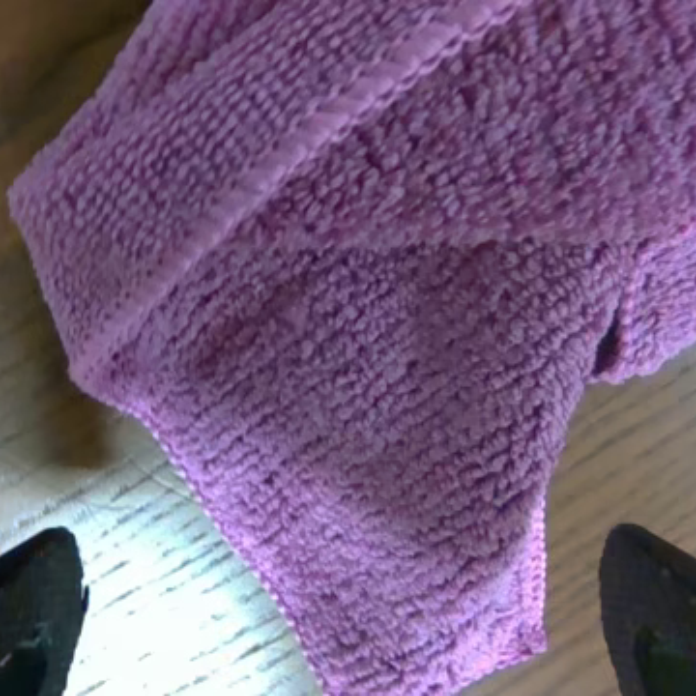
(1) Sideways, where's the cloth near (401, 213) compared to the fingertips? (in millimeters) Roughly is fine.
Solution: Right 9 millimetres.
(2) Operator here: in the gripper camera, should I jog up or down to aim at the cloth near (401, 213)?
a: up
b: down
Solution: a
